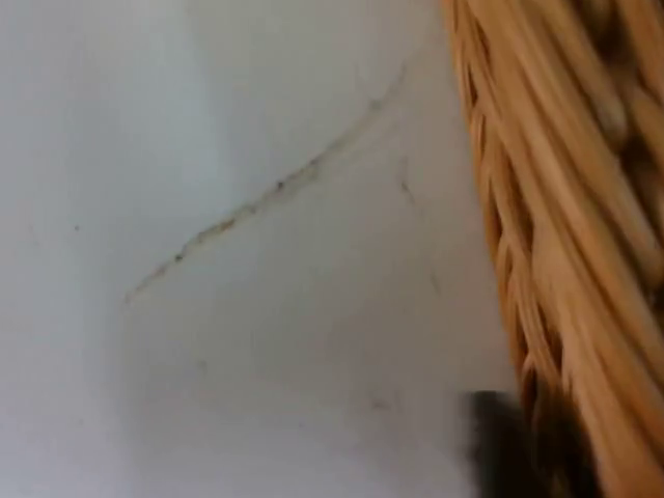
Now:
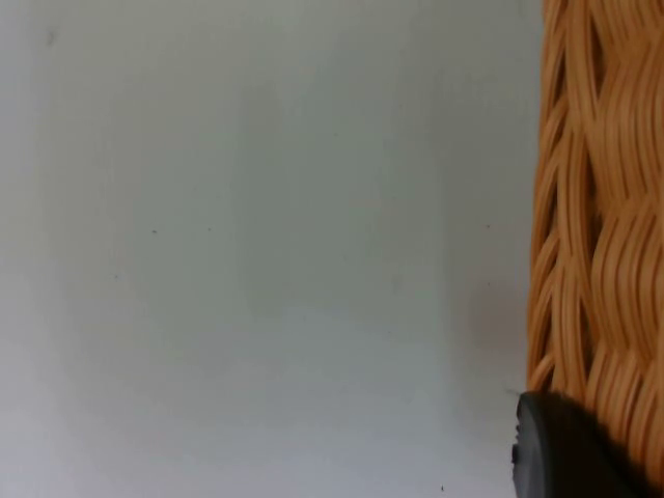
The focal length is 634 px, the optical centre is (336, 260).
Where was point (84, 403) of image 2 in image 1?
out of view
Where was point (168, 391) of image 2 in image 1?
out of view
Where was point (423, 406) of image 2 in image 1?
out of view
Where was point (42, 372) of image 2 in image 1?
out of view
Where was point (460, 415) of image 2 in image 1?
out of view
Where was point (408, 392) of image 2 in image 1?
out of view
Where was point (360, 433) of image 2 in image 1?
out of view
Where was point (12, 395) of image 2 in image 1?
out of view
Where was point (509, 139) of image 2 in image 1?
out of view
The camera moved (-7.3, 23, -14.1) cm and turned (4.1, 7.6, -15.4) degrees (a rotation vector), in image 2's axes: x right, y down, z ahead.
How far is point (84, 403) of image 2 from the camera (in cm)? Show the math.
Same point in image 1: out of view, so can't triangulate
Depth by eye ≈ 21.5 cm
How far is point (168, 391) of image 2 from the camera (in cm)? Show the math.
Same point in image 1: out of view, so can't triangulate
Depth by eye ≈ 22.6 cm
